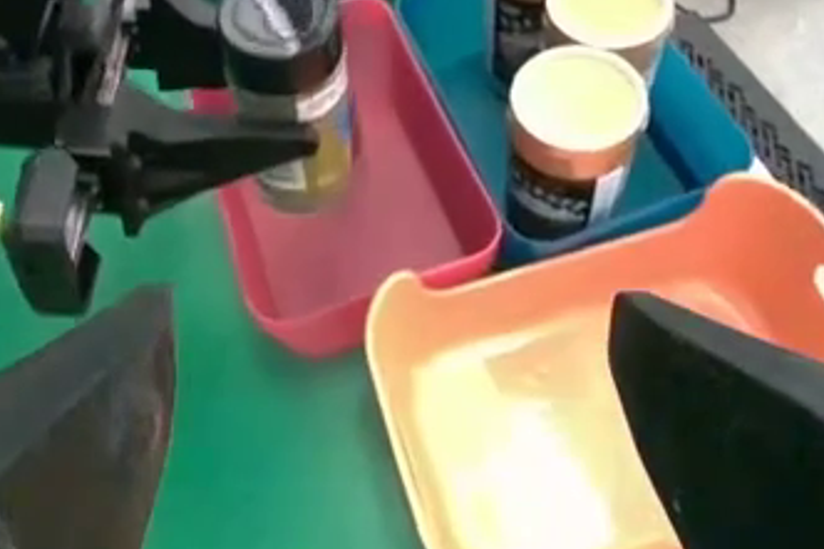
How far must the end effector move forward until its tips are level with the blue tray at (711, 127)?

Estimated 29.8 cm.

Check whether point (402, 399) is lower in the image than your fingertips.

Yes.

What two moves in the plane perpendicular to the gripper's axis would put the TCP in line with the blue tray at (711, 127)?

It's 18.5 cm to the right and 6.2 cm down.

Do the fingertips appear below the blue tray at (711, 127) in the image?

Yes.

